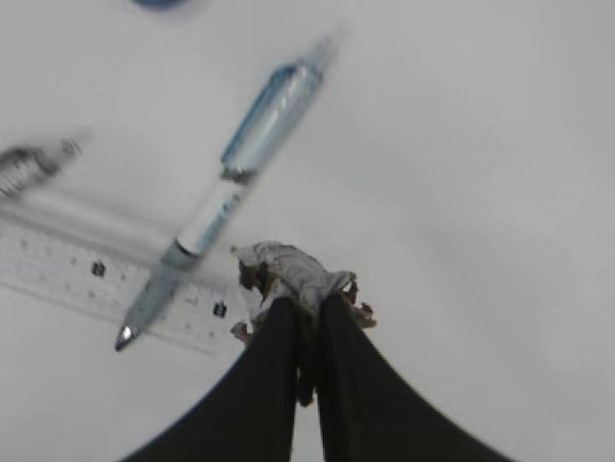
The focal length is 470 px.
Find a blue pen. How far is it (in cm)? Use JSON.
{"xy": [226, 197], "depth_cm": 18.4}
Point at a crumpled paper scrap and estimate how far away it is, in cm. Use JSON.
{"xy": [294, 271], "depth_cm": 12.8}
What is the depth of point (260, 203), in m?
0.20
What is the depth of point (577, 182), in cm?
19.0
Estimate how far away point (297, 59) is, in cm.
17.9
